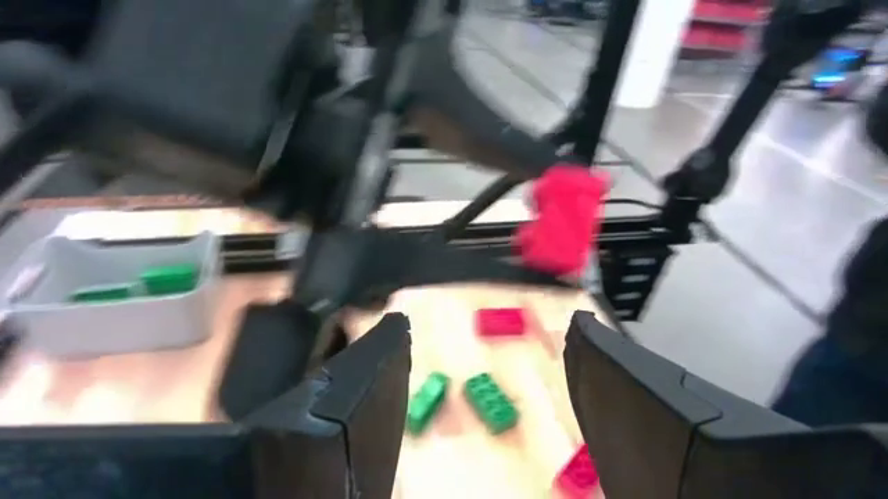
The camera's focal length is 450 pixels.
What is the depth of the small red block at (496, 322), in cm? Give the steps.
Actual span ≈ 6.5 cm
Edge pixels: (476, 322), (525, 322)
Span in pixels = 525 − 476 = 49 px
Depth = focal length × actual span ÷ span in pixels = 450 × 6.5 ÷ 49 = 59.7 cm
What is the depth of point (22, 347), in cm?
49.8
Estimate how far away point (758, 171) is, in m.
3.37
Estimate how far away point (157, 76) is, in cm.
8.7
